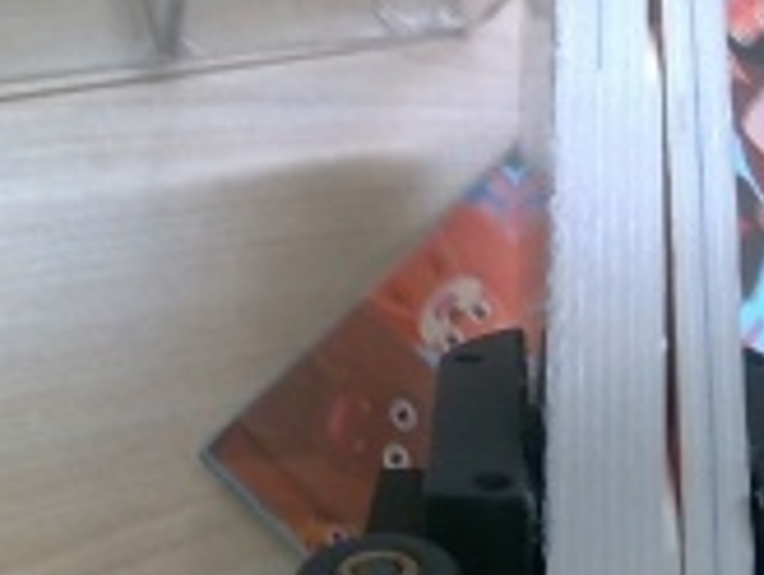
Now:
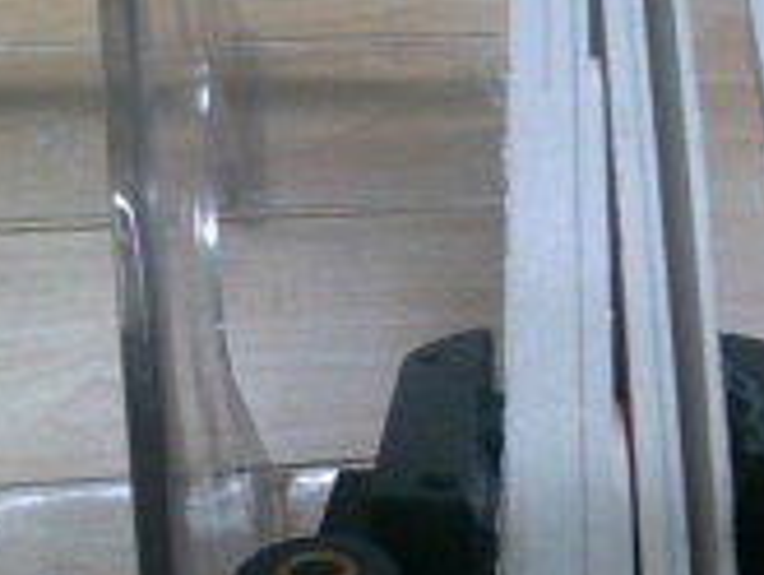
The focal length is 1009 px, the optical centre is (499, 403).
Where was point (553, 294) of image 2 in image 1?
moved
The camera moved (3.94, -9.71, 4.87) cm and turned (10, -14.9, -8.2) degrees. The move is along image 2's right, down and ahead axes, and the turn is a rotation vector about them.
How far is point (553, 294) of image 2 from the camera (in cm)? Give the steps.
Same point in image 1: it moved, so can't triangulate
Depth: about 8.9 cm
